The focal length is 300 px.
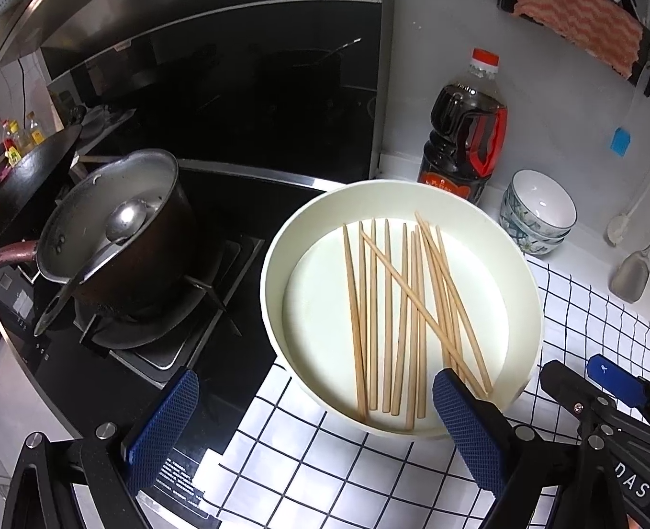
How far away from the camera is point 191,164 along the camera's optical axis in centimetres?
51.5

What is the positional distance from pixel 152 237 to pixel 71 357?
10.36 inches

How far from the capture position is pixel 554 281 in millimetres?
337

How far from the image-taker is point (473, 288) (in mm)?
320

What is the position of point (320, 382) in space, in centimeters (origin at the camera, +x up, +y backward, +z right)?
(-10.9, -25.9, -0.4)

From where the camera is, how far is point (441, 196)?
0.34 metres

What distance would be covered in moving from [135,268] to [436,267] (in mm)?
318

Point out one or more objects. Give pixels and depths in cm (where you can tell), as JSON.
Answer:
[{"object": "black grid", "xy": [340, 485], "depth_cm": 21.5}, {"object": "wok", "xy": [18, 191]}, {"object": "round white basin", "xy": [277, 254], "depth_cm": 29.0}, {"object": "ladle", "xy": [115, 240]}]

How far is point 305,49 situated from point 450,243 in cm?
30.9

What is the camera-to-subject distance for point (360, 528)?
186 millimetres

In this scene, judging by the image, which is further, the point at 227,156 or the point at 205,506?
the point at 227,156

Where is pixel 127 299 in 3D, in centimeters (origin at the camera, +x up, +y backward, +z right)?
(-3.0, -23.5, -19.0)

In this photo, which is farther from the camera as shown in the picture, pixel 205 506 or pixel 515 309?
pixel 515 309

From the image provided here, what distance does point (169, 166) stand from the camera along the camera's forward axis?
11.01 inches

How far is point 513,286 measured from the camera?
292mm

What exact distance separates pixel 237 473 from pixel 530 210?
0.45 m

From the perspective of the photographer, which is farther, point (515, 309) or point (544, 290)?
point (544, 290)

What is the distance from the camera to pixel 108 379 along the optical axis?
0.27m
